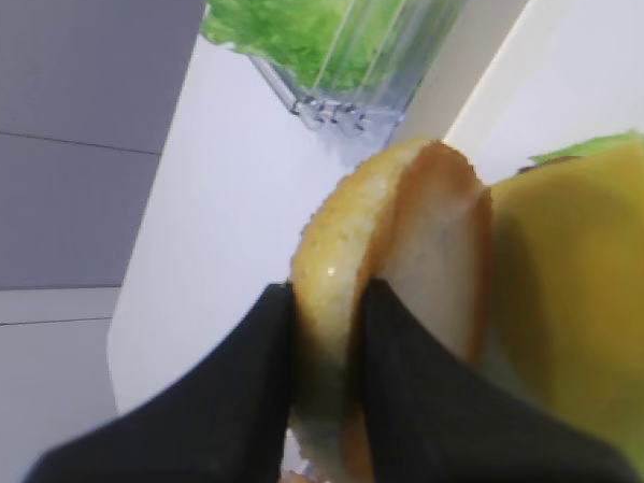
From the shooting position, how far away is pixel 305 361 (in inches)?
4.34

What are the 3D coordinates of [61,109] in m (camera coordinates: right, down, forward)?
(-0.377, -0.192, 0.761)

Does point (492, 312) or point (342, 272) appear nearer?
point (342, 272)

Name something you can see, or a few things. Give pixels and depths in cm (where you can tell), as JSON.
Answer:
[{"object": "cheese", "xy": [577, 296]}, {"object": "top bun", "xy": [440, 247], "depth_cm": 14.4}]

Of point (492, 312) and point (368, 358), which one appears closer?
point (368, 358)

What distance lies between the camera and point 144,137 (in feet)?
2.832

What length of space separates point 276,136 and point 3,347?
653mm

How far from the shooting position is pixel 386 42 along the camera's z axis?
0.224m

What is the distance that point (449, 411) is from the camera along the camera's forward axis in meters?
0.068

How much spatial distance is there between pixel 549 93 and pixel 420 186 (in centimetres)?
11.8

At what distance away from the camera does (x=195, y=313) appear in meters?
0.509

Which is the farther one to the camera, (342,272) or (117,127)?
(117,127)

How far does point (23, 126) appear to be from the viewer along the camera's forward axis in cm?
74.9

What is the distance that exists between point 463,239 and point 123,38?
73.3 centimetres

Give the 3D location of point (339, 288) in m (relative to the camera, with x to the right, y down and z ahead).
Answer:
(0.003, 0.010, 0.108)

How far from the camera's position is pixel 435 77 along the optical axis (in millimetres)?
236

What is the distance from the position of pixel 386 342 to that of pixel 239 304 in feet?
1.171

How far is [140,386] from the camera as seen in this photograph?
63.1 cm
